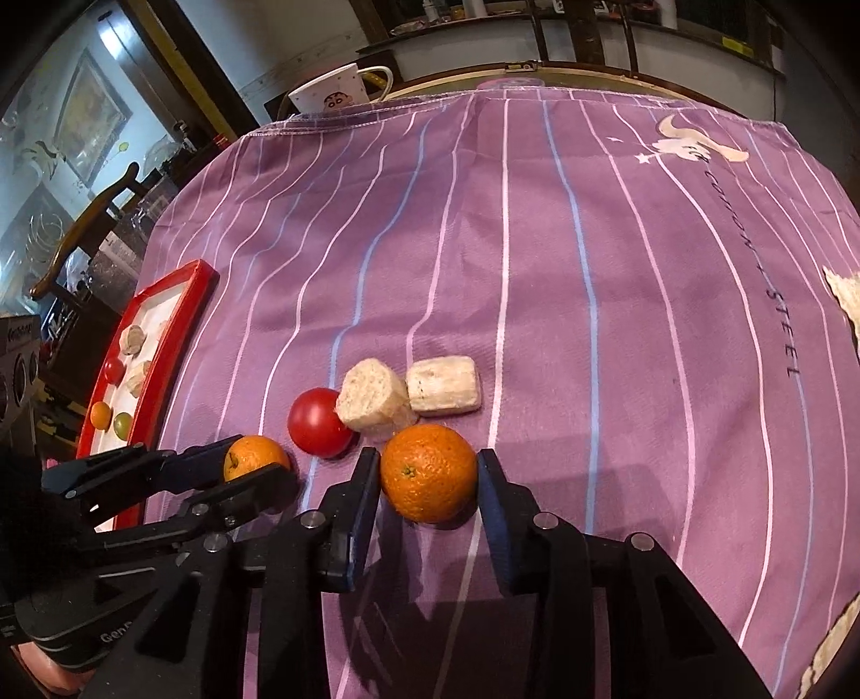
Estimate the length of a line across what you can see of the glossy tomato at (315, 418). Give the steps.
Real size ~ 3.1 cm
Edges: (304, 392), (332, 457)
Apparent size = sqrt((332 - 304)**2 + (457 - 392)**2) = 71 px
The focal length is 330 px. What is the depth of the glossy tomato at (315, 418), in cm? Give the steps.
Depth = focal length * real size / apparent size = 330 * 3.1 / 71 = 14.4 cm
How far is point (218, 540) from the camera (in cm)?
6.4
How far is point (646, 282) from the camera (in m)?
0.138
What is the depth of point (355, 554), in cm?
7.1
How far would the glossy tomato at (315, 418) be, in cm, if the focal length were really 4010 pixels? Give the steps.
Depth = focal length * real size / apparent size = 4010 * 3.1 / 71 = 175.1 cm
